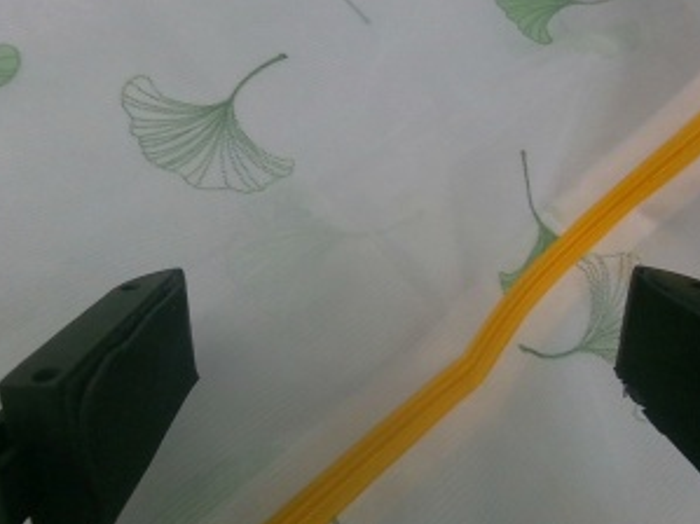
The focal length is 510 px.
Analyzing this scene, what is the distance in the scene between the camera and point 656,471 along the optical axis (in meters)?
0.162

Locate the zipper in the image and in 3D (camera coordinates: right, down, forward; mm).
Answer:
[513,319], at (53, 19, 164)

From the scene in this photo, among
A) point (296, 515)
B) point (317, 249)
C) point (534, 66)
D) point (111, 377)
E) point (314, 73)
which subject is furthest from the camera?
point (534, 66)

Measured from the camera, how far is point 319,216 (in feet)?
0.511

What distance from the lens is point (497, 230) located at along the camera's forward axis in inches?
6.88

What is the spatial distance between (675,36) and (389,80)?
17.2 centimetres

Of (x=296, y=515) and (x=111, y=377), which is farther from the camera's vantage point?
(x=296, y=515)

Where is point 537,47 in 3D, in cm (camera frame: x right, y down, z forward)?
(8.0, -9.2, 21.6)

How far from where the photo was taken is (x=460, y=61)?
0.198 m

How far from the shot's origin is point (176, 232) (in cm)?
14.1

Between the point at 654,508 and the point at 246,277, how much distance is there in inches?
5.70

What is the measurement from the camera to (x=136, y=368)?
7.4cm

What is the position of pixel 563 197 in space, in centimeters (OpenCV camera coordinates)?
(8.0, -2.4, 19.0)

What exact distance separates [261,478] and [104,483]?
6.7 centimetres

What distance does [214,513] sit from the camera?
120mm

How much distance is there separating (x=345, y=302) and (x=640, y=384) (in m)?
0.080

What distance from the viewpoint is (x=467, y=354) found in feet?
0.509

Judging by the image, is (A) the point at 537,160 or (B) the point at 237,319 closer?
(B) the point at 237,319
